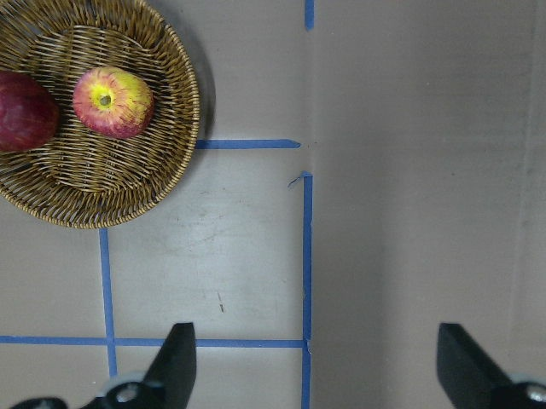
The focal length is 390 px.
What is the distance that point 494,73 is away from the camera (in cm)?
42.4

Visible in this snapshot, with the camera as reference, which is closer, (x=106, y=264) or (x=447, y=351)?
(x=447, y=351)

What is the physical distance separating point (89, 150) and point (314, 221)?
0.264m

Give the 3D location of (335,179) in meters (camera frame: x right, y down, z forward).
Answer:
(0.066, -0.027, 0.443)

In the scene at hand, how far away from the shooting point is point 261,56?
16.85 inches

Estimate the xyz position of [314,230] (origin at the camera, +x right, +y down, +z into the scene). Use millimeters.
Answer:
(43, 31, 452)

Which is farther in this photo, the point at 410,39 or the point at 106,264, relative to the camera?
the point at 106,264

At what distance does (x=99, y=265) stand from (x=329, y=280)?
271 millimetres

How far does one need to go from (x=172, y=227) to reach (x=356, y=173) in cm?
21.8

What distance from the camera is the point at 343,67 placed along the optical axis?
0.427 m

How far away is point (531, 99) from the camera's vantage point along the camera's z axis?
1.399 ft

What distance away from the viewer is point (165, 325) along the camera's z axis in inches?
18.55

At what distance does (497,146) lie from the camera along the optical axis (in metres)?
0.434

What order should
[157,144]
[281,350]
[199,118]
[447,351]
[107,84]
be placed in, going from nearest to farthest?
[447,351] < [107,84] < [199,118] < [157,144] < [281,350]

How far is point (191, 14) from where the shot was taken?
42.5cm

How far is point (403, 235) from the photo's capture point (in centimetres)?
44.9

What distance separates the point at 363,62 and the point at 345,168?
11.5cm

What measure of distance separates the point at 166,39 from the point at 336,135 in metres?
0.203

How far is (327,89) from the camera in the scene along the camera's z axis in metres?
0.431

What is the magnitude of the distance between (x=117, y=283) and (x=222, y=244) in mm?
134

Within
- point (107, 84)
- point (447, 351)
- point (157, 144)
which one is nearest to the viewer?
point (447, 351)

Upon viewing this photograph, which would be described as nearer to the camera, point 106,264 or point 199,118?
point 199,118

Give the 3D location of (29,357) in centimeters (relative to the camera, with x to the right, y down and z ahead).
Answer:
(-30.4, 18.9, 48.3)
